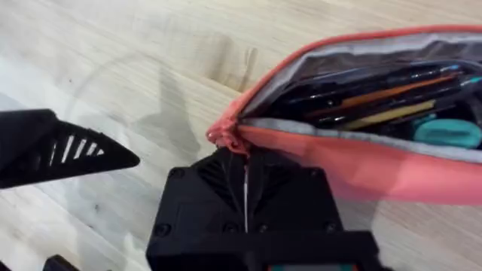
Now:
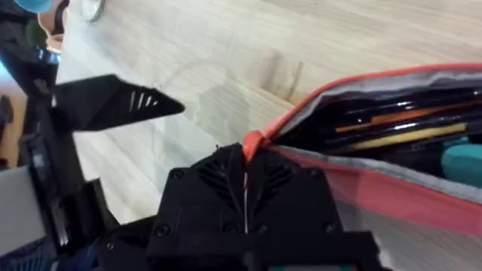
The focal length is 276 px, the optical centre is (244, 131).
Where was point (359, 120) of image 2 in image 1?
[330, 103]
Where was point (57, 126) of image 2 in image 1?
out of view
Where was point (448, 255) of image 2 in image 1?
[414, 235]
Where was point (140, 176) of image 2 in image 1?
[42, 199]
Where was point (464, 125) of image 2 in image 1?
[432, 102]
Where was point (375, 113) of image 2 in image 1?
[346, 95]
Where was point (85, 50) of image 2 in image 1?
out of view
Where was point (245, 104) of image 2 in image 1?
[189, 97]
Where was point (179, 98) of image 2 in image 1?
[99, 94]
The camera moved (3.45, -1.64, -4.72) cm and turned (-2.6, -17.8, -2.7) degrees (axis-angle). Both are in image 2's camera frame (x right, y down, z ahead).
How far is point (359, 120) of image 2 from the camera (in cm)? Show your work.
Match in image 1: (330, 103)
Lens distortion: small
Without the rotation = (330, 103) rotated by (2.6, 17.8, 2.7) degrees = (441, 91)
Disparity in x = 441 - 359 = 82 px
Pixels from centre = 441 - 244 = 197 px
Depth = (focal length · move right - pixels from centre · move ahead) / disparity = (276 · 3.45 - 197 · (-4.72)) / 82 = (952.2 - (-929.84)) / 82 = 1882.04 / 82 = 23.0 cm
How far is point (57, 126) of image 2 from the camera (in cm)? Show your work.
Match in image 1: out of view, so can't triangulate
Depth by eye ≈ 21.3 cm
